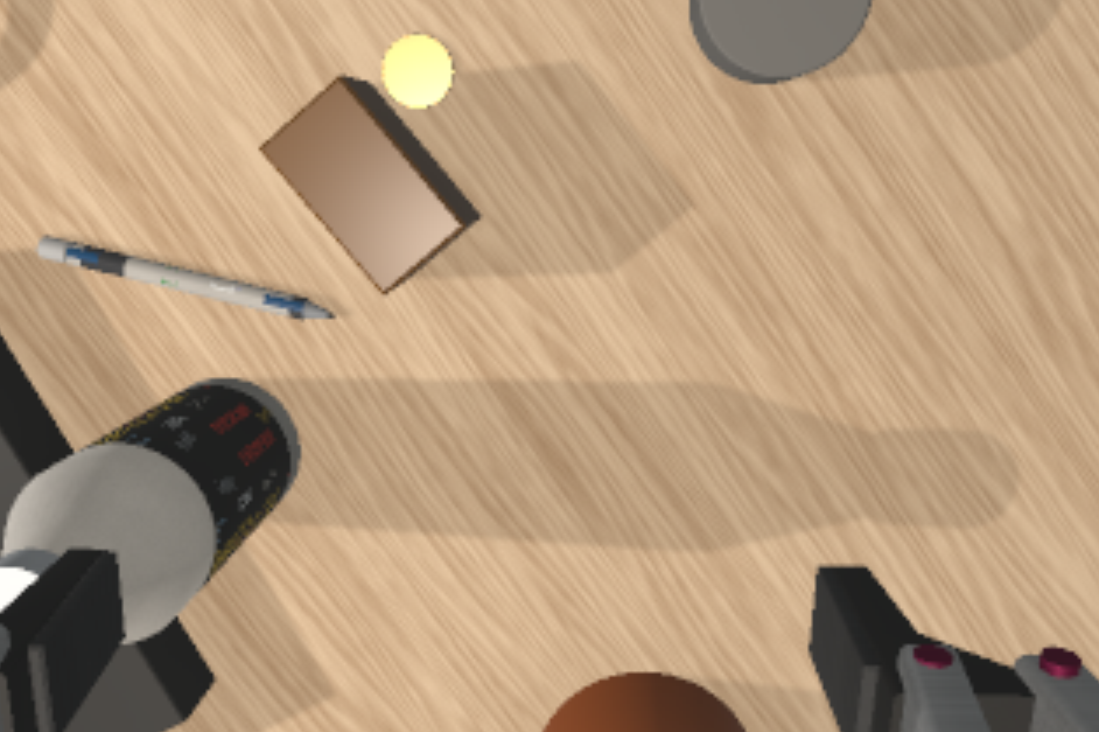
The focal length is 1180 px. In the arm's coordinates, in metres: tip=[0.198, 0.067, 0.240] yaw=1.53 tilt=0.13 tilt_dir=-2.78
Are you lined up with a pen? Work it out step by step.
Pen: at (180, 278)
Spot straight below the gripper: (551, 322)
Gap right in the image ≈ -0.137 m
Gap up in the image ≈ 0.013 m
Image right, in the arm's axes = (cos(yaw), sin(yaw)) = (cos(1.53), sin(1.53)) = (0.041, 0.999)
Image up, in the arm's axes = (-sin(yaw), cos(yaw)) = (-0.999, 0.041)
Move = gap right · image right + gap up · image up = -0.137 · (0.041, 0.999) + 0.013 · (-0.999, 0.041) = (-0.019, -0.136) m
Target = tip + move = (0.198, 0.067) + (-0.019, -0.136) = (0.179, -0.069) m
Length of the move = √((-0.019)² + (-0.136)²) = 0.137 m
Lined up (within 0.02 m)? 0.137 ≥ 0.02, so no
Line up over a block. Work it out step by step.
Block: at (369, 180)
Spot straight below the gripper: (551, 322)
Gap right in the image ≈ -0.057 m
Gap up in the image ≈ 0.053 m
Image right, in the arm's axes = (cos(yaw), sin(yaw)) = (cos(1.53), sin(1.53)) = (0.041, 0.999)
Image up, in the arm's axes = (-sin(yaw), cos(yaw)) = (-0.999, 0.041)
Move = gap right · image right + gap up · image up = -0.057 · (0.041, 0.999) + 0.053 · (-0.999, 0.041) = (-0.055, -0.055) m
Target = tip + move = (0.198, 0.067) + (-0.055, -0.055) = (0.143, 0.012) m
Length of the move = √((-0.055)² + (-0.055)²) = 0.078 m
Lined up before the move (within 0.02 m)? 0.078 ≥ 0.02, so no
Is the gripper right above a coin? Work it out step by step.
Coin: at (418, 71)
Spot straight below the gripper: (551, 322)
Gap right in the image ≈ -0.050 m
Gap up in the image ≈ 0.089 m
Image right, in the arm's axes = (cos(yaw), sin(yaw)) = (cos(1.53), sin(1.53)) = (0.041, 0.999)
Image up, in the arm's axes = (-sin(yaw), cos(yaw)) = (-0.999, 0.041)
Move = gap right · image right + gap up · image up = -0.050 · (0.041, 0.999) + 0.089 · (-0.999, 0.041) = (-0.091, -0.046) m
Target = tip + move = (0.198, 0.067) + (-0.091, -0.046) = (0.107, 0.021) m
Length of the move = √((-0.091)² + (-0.046)²) = 0.102 m
Lined up (within 0.02 m)? 0.102 ≥ 0.02, so no
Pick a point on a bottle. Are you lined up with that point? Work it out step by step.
Bottle: at (152, 502)
Spot straight below the gripper: (551, 322)
Gap right in the image ≈ -0.105 m
Gap up in the image ≈ -0.035 m
Image right, in the arm's axes = (cos(yaw), sin(yaw)) = (cos(1.53), sin(1.53)) = (0.041, 0.999)
Image up, in the arm's axes = (-sin(yaw), cos(yaw)) = (-0.999, 0.041)
Move = gap right · image right + gap up · image up = -0.105 · (0.041, 0.999) + (-0.035) · (-0.999, 0.041) = (0.031, -0.106) m
Target = tip + move = (0.198, 0.067) + (0.031, -0.106) = (0.229, -0.039) m
Length of the move = √(0.031² + (-0.106)²) = 0.110 m
Lined up (within 0.02 m)? 0.110 ≥ 0.02, so no
